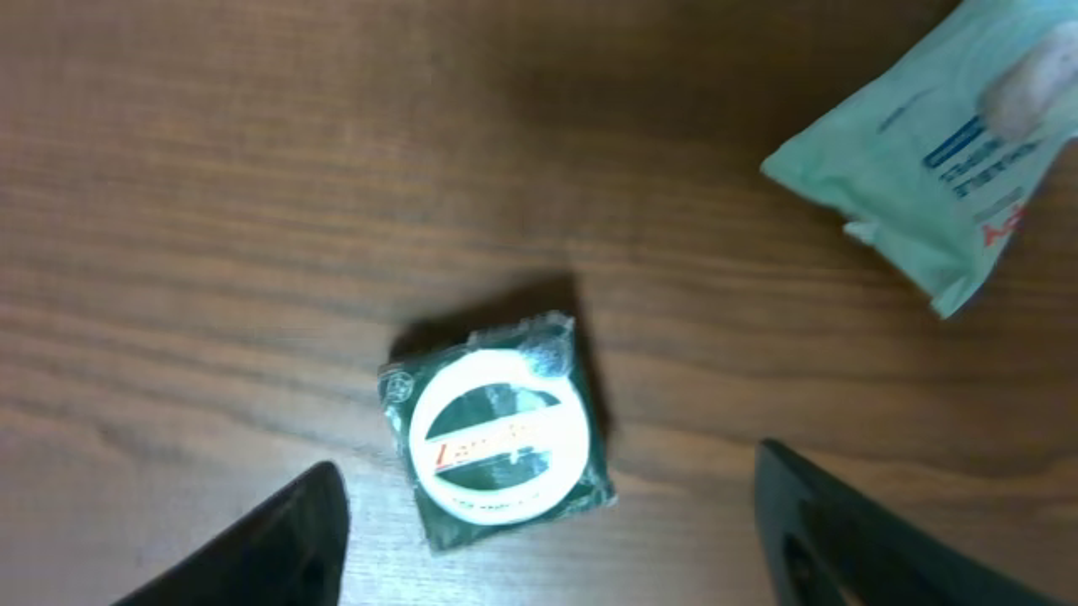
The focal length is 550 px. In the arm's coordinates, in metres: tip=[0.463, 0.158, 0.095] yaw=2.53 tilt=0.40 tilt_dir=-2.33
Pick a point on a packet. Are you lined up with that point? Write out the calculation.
Packet: at (927, 159)
Going straight down, the gripper lands at: (520, 409)
Error right in the image ≈ 0.123 m
Error up in the image ≈ 0.077 m
Image right, in the arm's axes = (cos(yaw), sin(yaw)) = (cos(2.53), sin(2.53)) = (-0.819, 0.574)
Image up, in the arm's axes = (-sin(yaw), cos(yaw)) = (-0.574, -0.819)
Move = error right * image right + error up * image up = 0.123 * (-0.819, 0.574) + 0.077 * (-0.574, -0.819) = (-0.145, 0.008) m
Target = tip + move = (0.463, 0.158) + (-0.145, 0.008) = (0.318, 0.166) m
Length of the move = sqrt((-0.145)^2 + 0.008^2) = 0.145 m
Lined up (within 0.02 m)? 0.145 >= 0.02, so no
